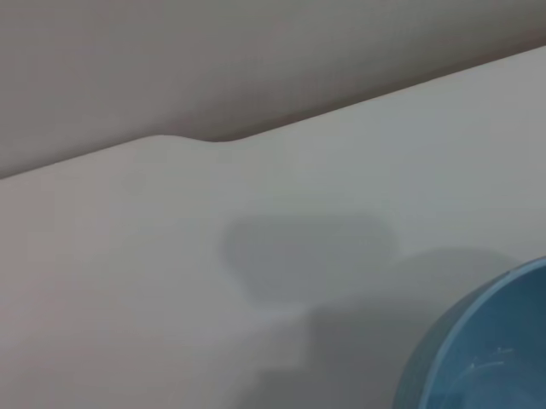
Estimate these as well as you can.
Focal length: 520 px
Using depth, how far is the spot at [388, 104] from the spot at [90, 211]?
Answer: 21.4 centimetres.
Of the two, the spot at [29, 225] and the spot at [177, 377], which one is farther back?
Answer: The spot at [29, 225].
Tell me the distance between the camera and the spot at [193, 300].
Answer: 30.4 centimetres.
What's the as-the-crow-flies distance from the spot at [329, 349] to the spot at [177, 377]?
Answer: 8.4 centimetres.
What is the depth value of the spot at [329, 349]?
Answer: 28.6 centimetres.
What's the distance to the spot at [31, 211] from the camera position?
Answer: 33.9 centimetres.
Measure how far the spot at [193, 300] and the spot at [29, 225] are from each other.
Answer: 12.0 centimetres.
